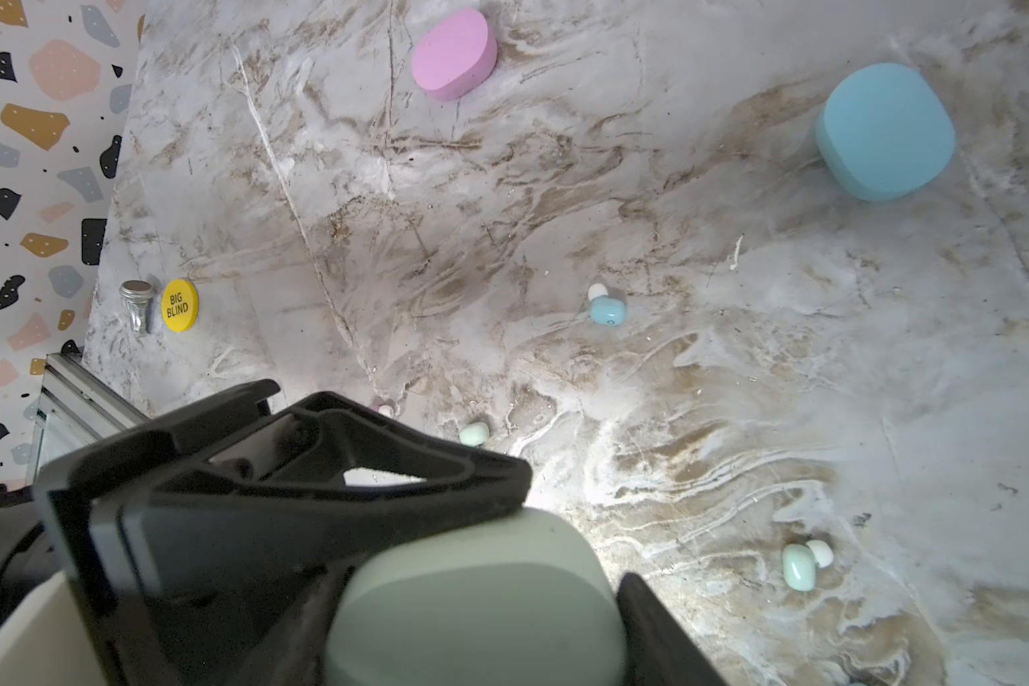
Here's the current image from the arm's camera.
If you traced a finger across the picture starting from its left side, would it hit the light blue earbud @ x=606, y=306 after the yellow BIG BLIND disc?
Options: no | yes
yes

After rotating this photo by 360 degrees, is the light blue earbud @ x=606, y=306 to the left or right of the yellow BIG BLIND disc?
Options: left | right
right

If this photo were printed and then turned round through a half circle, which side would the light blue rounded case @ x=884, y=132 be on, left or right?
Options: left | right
left

